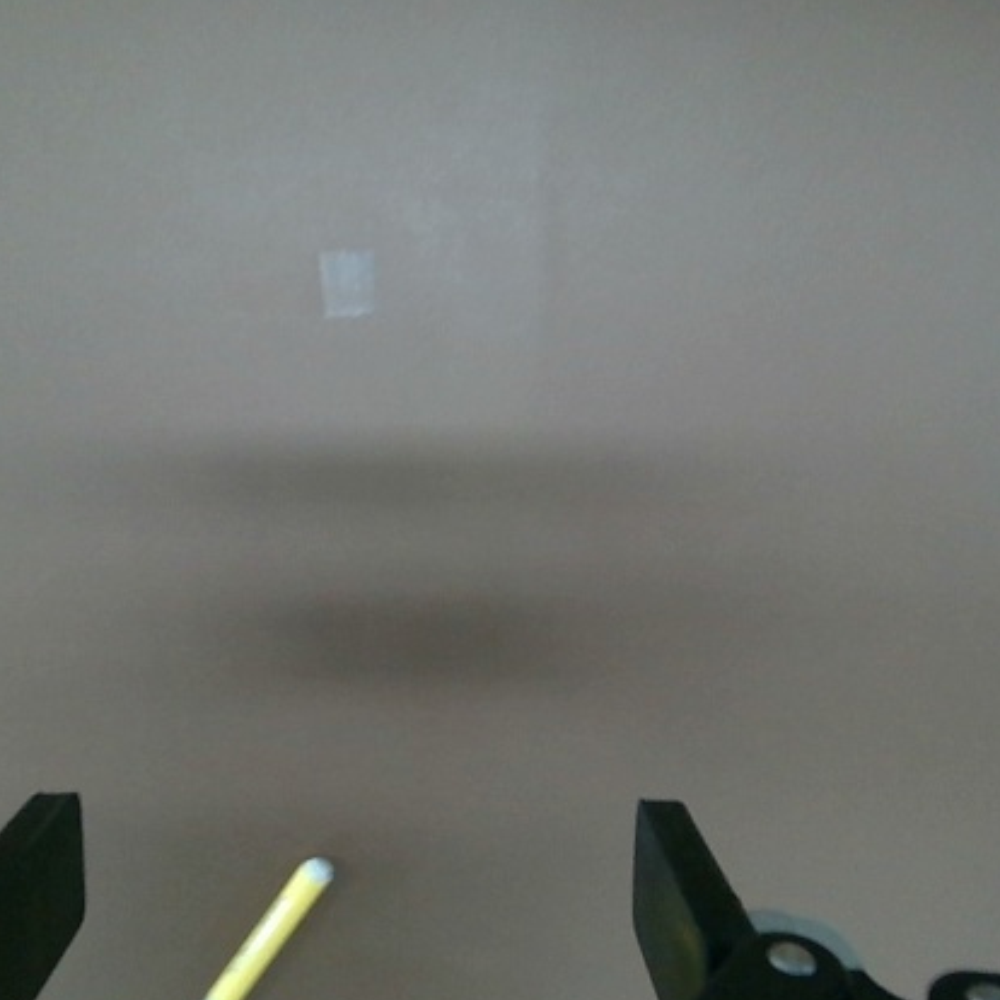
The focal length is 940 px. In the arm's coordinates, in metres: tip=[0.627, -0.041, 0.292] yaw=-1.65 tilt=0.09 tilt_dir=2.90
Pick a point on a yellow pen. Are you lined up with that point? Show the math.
Yellow pen: pixel (312, 875)
Going straight down, the gripper lands at: (407, 487)
Error right in the image ≈ -0.053 m
Error up in the image ≈ -0.202 m
Image right, in the arm's axes = (cos(yaw), sin(yaw)) = (cos(-1.65), sin(-1.65)) = (-0.079, -0.997)
Image up, in the arm's axes = (-sin(yaw), cos(yaw)) = (0.997, -0.079)
Move = error right × image right + error up × image up = -0.053 × (-0.079, -0.997) + (-0.202) × (0.997, -0.079) = (-0.197, 0.069) m
New position = tip + move = (0.627, -0.041) + (-0.197, 0.069) = (0.430, 0.028) m
Length of the move = √((-0.197)² + 0.069²) = 0.209 m
Lined up (within 0.02 m)? 0.209 ≥ 0.02, so no
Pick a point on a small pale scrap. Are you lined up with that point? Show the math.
Small pale scrap: pixel (346, 266)
Going straight down, the gripper lands at: (407, 487)
Error right in the image ≈ -0.026 m
Error up in the image ≈ 0.105 m
Image right, in the arm's axes = (cos(yaw), sin(yaw)) = (cos(-1.65), sin(-1.65)) = (-0.079, -0.997)
Image up, in the arm's axes = (-sin(yaw), cos(yaw)) = (0.997, -0.079)
Move = error right × image right + error up × image up = -0.026 × (-0.079, -0.997) + 0.105 × (0.997, -0.079) = (0.107, 0.018) m
New position = tip + move = (0.627, -0.041) + (0.107, 0.018) = (0.734, -0.023) m
Length of the move = √(0.107² + 0.018²) = 0.109 m
Lined up (within 0.02 m)? 0.109 ≥ 0.02, so no
